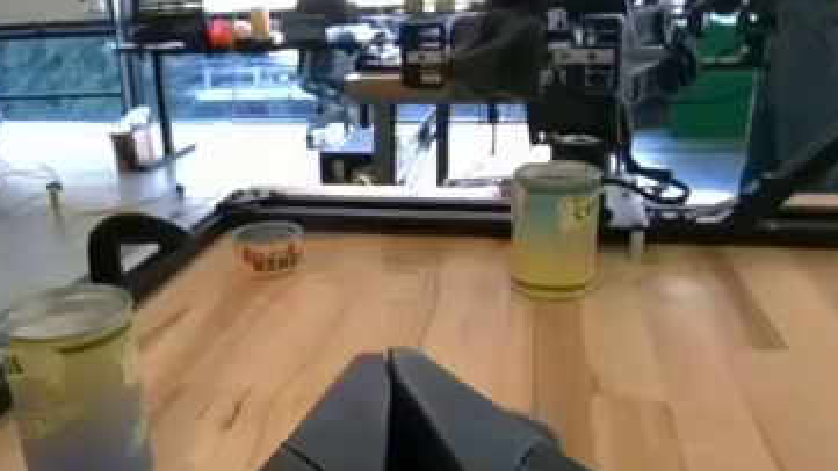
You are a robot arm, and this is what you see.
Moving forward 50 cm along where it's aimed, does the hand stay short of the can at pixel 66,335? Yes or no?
No
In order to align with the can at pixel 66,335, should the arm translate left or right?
Left
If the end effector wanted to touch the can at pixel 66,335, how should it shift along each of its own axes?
Left: 12.9 cm, down: 10.4 cm and forward: 22.6 cm
